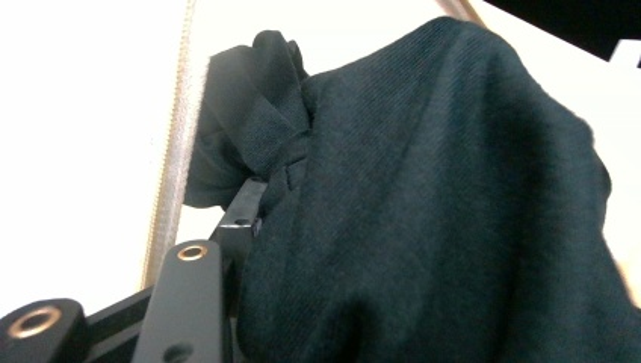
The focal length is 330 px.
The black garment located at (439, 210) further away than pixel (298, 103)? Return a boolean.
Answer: False
